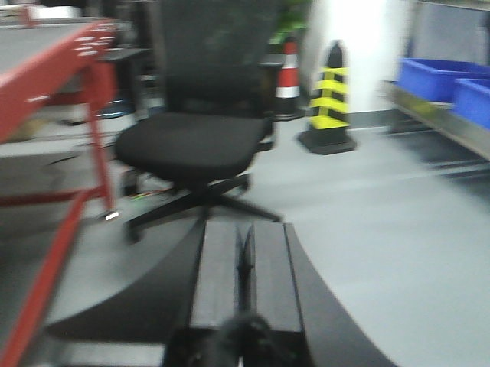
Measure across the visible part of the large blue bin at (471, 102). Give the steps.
True span: about 18.3 cm
Edge pixels: (471, 79), (471, 120)
Span in the image = 120 - 79 = 41 px
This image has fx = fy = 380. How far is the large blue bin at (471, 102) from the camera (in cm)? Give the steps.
Distance = focal length * true span / span in the image = 380 * 18.3 / 41 = 169.6 cm
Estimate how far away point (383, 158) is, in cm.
213.8
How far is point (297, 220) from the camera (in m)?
1.628
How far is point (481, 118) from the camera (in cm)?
166.1
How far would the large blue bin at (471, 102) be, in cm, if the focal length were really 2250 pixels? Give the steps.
Distance = focal length * true span / span in the image = 2250 * 18.3 / 41 = 1004.3 cm
